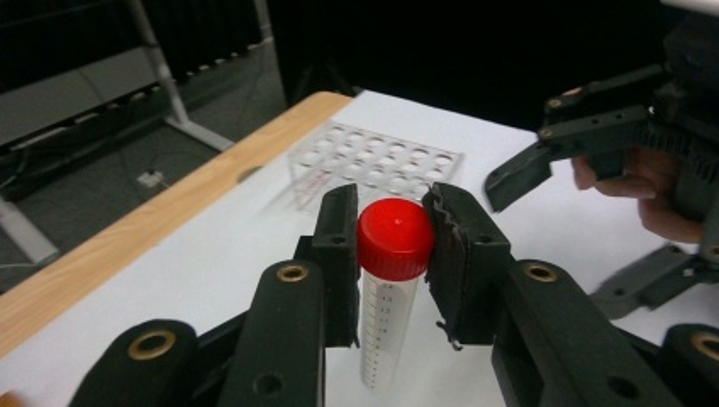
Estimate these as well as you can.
What depth would a depth sensor at the camera report for point column 92, row 17?
A: 9.5 feet B: 5.3 feet
B: 5.3 feet
Measured from the camera, is point column 258, row 31 farther than point column 628, row 278?
A: No B: Yes
B: Yes
Is it the case that point column 112, row 87 lies farther from the camera than point column 629, row 295?
A: Yes B: No
A: Yes
How far back from the lens is point column 73, row 29?
A: 24.1 feet B: 5.2 feet C: 8.6 feet D: 14.4 feet
B: 5.2 feet
Distance of point column 48, row 367 from the lens?
A: 0.7 feet B: 0.9 feet
B: 0.9 feet
